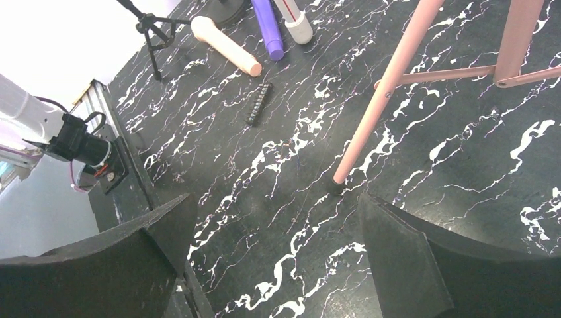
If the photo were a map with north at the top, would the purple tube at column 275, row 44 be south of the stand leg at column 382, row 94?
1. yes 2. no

2. no

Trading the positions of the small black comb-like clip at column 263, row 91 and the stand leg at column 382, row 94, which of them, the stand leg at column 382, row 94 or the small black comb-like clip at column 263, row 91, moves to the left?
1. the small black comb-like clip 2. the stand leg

2. the stand leg

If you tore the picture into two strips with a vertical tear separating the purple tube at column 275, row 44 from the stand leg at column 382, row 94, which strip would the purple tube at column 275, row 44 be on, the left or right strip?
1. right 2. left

2. left

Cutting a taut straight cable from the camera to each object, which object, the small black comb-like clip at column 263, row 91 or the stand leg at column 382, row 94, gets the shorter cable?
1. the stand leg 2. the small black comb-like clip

1. the stand leg

